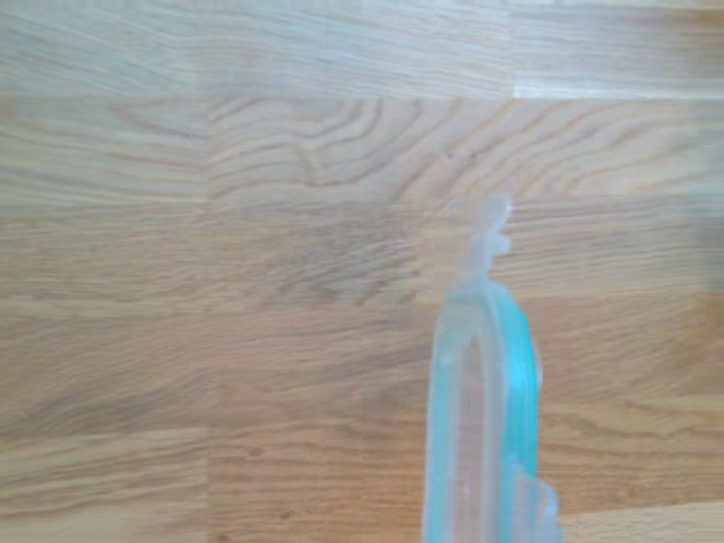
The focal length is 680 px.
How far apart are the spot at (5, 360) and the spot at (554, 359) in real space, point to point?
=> Approximately 0.247 metres
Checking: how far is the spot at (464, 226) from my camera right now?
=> Approximately 0.330 metres
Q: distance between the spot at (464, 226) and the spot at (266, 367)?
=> Approximately 0.116 metres
